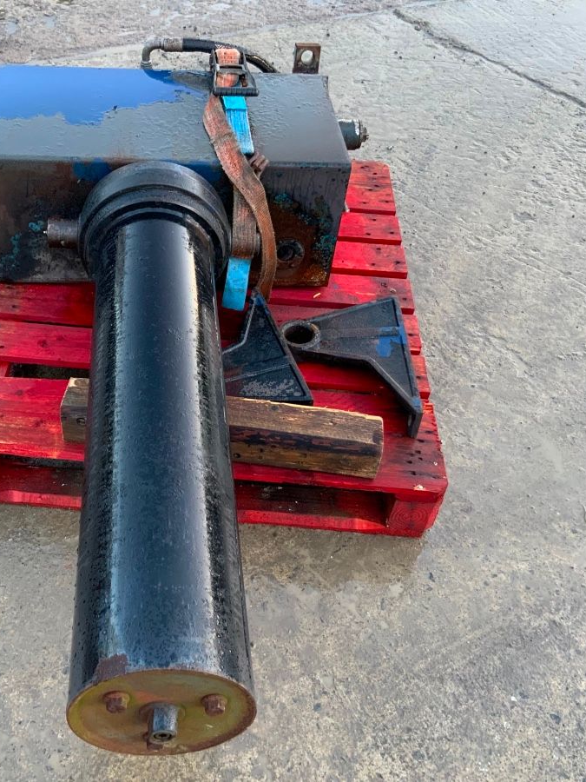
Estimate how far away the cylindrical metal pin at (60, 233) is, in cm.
183.3
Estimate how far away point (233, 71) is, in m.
1.98
